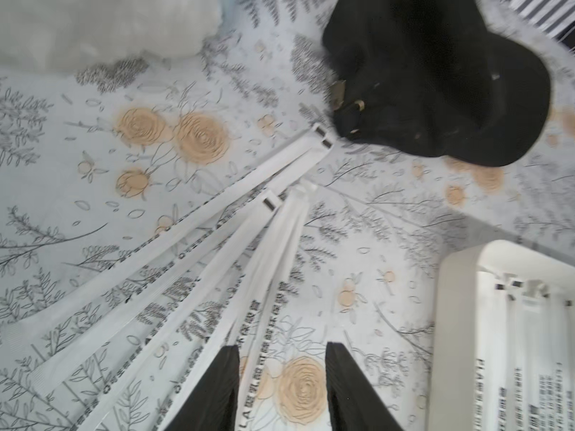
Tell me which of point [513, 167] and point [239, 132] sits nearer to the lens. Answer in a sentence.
That's point [239, 132].
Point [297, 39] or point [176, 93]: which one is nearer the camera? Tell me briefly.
Looks like point [176, 93].
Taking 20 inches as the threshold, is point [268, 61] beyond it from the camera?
No
